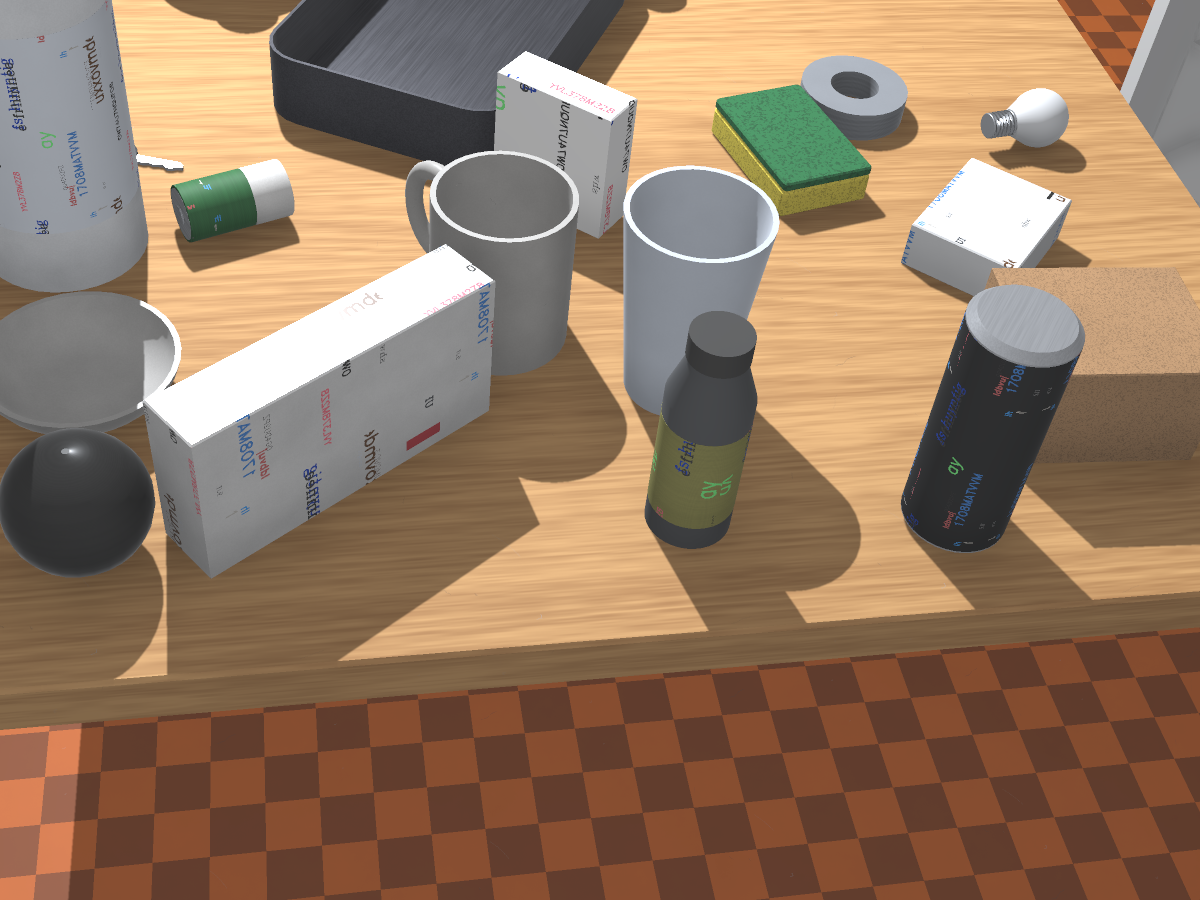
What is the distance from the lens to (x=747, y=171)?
953mm

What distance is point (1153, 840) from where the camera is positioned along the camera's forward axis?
1.401 metres

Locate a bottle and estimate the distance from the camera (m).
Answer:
[703, 433], 0.686 m

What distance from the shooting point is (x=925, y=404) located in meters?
0.828

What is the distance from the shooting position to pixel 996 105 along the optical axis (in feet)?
3.408

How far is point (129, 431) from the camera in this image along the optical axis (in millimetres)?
764

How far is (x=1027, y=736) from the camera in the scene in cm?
146.8

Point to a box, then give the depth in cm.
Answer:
[569,132], 86.3 cm

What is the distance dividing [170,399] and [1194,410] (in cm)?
50.5

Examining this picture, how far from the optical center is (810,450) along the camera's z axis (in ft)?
2.614

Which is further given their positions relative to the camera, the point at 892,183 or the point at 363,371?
the point at 892,183

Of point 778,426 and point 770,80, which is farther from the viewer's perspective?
point 770,80

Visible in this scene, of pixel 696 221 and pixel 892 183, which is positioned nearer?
pixel 696 221

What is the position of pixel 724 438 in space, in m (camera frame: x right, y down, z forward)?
(0.056, -0.005, 0.689)

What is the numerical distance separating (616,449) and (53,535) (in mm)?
277

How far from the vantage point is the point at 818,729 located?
145.3 centimetres

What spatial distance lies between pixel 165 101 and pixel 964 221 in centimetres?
49.5

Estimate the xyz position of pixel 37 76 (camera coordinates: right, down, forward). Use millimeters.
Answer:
(-269, -179, 735)

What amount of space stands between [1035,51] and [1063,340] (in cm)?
49.7
